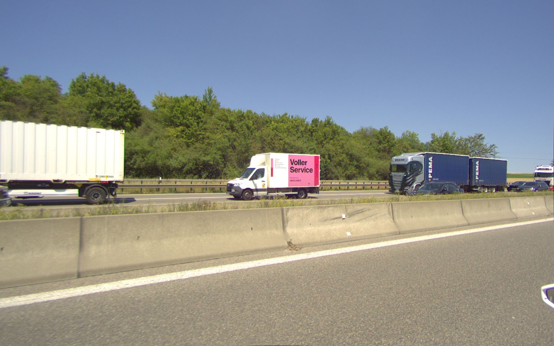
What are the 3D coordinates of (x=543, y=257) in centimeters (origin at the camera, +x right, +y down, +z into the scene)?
(511, 153, 549)

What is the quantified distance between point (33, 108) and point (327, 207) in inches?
1693

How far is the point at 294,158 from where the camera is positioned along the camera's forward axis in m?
20.4

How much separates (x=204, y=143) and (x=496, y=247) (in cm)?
3520

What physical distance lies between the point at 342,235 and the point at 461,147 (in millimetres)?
70594

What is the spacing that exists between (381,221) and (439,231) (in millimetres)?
1774

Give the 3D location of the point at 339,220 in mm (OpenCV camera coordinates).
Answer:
(1454, 1043, 6826)

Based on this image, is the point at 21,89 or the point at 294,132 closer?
the point at 21,89

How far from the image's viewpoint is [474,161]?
1280 inches

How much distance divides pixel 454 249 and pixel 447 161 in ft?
91.4

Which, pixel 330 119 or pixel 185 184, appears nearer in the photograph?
pixel 185 184

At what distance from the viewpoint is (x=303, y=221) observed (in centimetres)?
628

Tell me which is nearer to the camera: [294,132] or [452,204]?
[452,204]

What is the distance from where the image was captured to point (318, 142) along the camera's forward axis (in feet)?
155

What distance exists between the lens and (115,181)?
15.5 metres

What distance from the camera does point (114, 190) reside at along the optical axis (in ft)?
49.8

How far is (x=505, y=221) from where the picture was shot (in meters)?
9.78

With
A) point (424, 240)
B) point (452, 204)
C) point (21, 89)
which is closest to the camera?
point (424, 240)

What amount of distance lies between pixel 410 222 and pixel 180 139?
3302 cm

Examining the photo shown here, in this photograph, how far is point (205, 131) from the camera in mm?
39169

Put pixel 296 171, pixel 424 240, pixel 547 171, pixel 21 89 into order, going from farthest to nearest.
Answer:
pixel 547 171 > pixel 21 89 > pixel 296 171 > pixel 424 240

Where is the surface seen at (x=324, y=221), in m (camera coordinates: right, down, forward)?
(1.05, 1.02, 6.56)

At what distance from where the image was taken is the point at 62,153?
13.9 m
